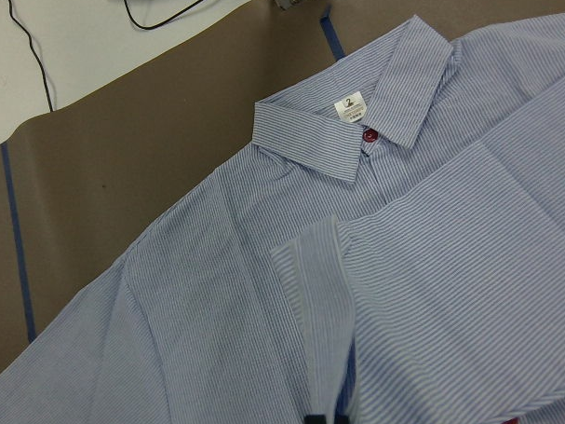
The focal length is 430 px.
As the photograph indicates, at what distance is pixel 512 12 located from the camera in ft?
1.203

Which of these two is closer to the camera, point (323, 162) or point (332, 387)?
point (332, 387)

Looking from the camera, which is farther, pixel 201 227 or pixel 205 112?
pixel 205 112

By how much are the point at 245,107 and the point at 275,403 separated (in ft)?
0.899

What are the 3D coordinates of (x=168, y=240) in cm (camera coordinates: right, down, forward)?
(-11.2, 2.8, 42.3)

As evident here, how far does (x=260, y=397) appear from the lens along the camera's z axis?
0.363 m

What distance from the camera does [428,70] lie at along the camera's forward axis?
370mm

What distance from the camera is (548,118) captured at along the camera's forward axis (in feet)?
1.099

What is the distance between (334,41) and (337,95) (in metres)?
0.058

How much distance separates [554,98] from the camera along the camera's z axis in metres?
0.337

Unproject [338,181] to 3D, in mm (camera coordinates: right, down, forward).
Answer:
(50, -27, 381)

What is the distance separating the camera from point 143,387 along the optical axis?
15.63 inches

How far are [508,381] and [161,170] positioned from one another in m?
0.352

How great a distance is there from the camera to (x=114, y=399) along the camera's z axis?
0.404m

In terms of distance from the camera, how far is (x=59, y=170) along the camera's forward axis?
0.486m

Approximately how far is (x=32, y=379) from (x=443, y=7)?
535mm

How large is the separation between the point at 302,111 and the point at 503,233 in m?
0.200

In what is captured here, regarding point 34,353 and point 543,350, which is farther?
point 34,353

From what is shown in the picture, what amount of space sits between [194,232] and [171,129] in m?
0.114

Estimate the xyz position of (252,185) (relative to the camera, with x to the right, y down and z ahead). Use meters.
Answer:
(-0.028, -0.025, 0.408)

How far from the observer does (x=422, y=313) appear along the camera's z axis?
11.65 inches

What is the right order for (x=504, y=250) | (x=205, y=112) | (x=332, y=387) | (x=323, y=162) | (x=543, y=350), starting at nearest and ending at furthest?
(x=332, y=387) → (x=543, y=350) → (x=504, y=250) → (x=323, y=162) → (x=205, y=112)

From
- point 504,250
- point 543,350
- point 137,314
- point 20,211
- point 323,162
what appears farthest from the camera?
point 20,211
